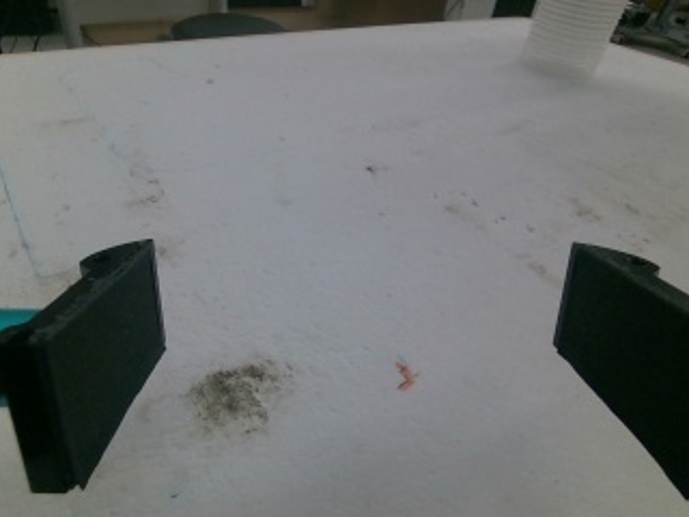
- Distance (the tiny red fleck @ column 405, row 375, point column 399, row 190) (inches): 5
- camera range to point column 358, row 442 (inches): 5
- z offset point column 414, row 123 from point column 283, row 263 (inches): 5
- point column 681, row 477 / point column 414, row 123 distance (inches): 11
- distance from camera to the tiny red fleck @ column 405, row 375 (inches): 6
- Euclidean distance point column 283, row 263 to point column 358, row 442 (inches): 3
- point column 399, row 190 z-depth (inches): 10
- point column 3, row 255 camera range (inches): 7
